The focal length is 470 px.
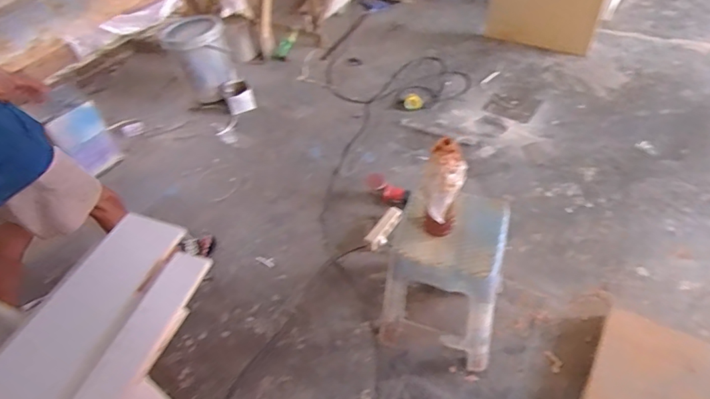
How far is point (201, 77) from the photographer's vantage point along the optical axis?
102.92 inches

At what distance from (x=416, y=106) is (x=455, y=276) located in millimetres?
1330

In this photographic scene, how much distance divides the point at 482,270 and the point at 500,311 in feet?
1.387

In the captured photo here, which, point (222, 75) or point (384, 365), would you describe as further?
point (222, 75)

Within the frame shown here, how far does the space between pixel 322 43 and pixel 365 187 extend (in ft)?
3.845

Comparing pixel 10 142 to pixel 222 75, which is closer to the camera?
pixel 10 142

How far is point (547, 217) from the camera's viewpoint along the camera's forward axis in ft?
6.148

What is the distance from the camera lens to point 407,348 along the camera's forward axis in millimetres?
1522

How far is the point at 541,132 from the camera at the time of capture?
85.85 inches

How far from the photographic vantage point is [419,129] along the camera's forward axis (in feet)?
7.439

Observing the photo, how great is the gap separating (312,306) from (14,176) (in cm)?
97.2

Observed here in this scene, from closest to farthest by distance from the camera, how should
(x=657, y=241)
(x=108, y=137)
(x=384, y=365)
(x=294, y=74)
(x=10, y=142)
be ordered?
1. (x=10, y=142)
2. (x=384, y=365)
3. (x=657, y=241)
4. (x=108, y=137)
5. (x=294, y=74)

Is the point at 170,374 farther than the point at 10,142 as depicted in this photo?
Yes

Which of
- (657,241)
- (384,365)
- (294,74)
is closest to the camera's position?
(384,365)

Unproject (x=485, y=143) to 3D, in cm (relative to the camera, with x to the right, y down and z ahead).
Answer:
(60.1, -26.0, 217.2)

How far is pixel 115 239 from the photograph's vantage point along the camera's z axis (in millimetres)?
1215

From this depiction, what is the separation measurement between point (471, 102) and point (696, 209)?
106.6 centimetres

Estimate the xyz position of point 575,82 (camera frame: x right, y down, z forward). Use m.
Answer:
(1.144, -0.605, 2.437)

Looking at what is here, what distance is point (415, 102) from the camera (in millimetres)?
2409

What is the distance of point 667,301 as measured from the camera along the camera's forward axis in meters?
1.580

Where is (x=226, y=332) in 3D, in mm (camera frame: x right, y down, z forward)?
(-453, 472, 1662)

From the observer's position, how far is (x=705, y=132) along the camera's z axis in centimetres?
210.0

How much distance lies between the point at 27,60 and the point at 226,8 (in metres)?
1.052
